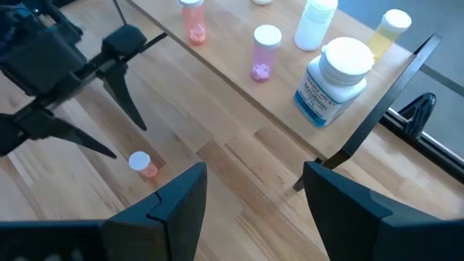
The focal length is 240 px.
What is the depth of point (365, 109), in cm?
26.3
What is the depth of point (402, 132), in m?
0.406
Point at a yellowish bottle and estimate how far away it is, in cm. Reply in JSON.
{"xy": [395, 24], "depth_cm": 23.4}
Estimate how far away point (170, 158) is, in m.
0.386
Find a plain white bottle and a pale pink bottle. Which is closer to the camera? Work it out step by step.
Plain white bottle: pixel (317, 14), depth ≈ 25.0 cm
Pale pink bottle: pixel (141, 164), depth ≈ 31.7 cm
Depths: 25.0 < 31.7
Closer to the camera: plain white bottle
